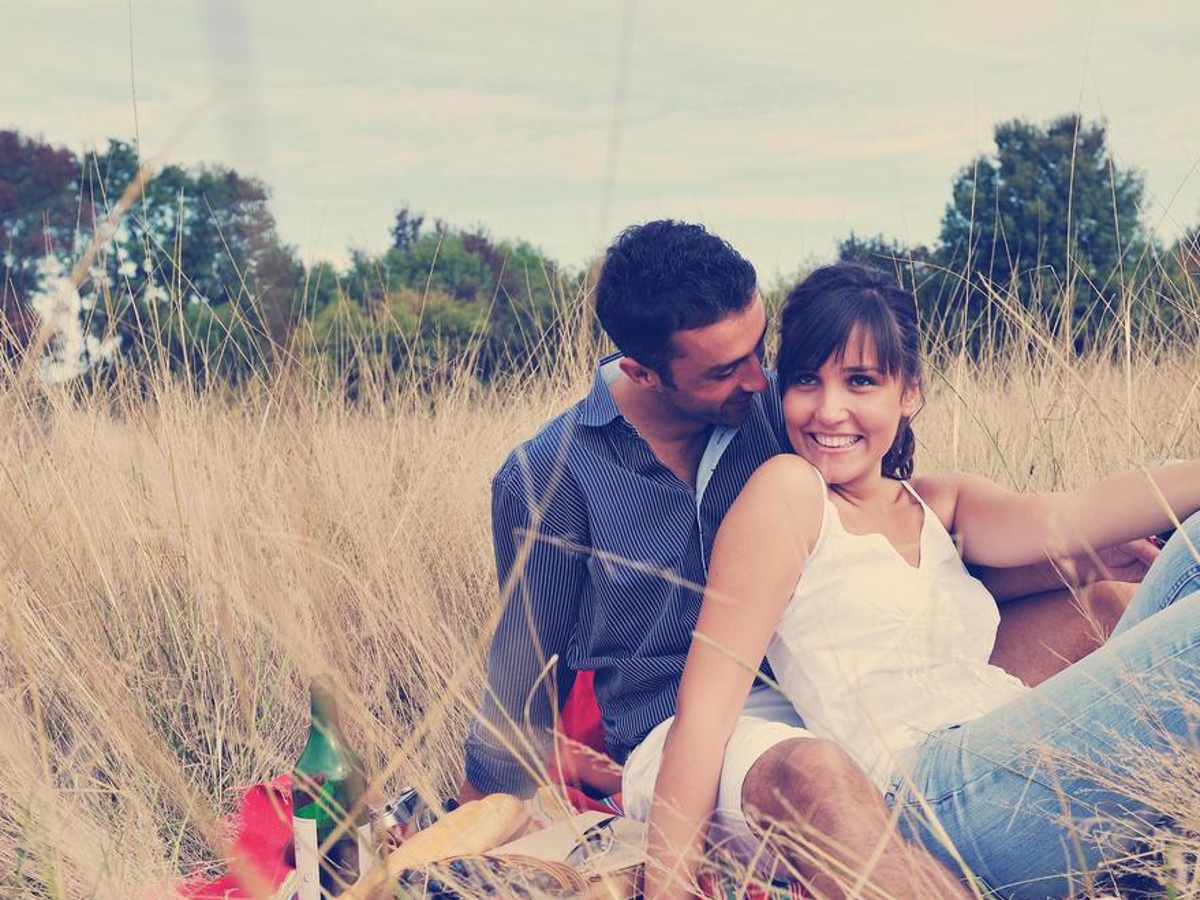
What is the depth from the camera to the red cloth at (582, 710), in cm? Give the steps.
Edge pixels: (585, 670), (600, 759)
True span across the view: about 17.2 cm
Span in the image = sqrt((600 - 585)^2 + (759 - 670)^2) = 90 px
Focal length: about 1410 px
Depth = focal length * true span / span in the image = 1410 * 17.2 / 90 = 269.5 cm
